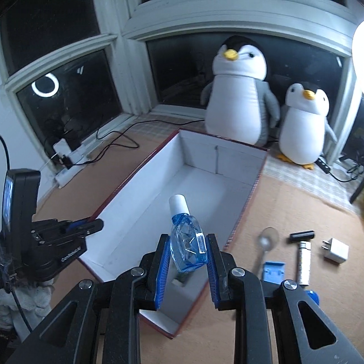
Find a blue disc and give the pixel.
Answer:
(313, 297)

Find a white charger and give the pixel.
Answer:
[336,250]

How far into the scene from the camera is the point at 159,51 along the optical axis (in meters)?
0.50

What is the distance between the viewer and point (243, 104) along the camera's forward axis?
14.02 inches

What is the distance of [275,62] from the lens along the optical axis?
331mm

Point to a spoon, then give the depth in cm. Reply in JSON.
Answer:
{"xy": [266, 246], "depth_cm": 25.7}

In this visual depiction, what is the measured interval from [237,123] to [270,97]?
0.11 meters

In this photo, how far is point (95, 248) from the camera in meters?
0.25

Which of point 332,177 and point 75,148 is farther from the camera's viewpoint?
point 75,148

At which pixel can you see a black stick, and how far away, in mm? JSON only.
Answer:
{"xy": [302, 236], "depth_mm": 245}

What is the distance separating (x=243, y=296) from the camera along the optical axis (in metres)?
0.06

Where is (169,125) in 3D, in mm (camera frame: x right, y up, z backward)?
(-44, 198, -585)

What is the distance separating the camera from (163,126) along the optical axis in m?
0.59

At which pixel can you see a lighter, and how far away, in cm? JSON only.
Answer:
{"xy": [304, 260], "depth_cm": 21.8}

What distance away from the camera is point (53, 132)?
42.6 centimetres

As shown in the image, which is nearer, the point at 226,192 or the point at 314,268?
the point at 314,268

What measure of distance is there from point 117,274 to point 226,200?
254 mm

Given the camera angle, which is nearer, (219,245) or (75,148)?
(219,245)

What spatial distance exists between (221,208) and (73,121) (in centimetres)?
57.3

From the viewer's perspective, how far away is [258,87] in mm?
327

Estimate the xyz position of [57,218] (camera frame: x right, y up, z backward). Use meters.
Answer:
(-0.338, -0.090, -0.370)

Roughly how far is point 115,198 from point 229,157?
22.8 cm

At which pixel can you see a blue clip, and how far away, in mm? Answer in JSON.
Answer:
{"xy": [273, 271], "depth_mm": 225}
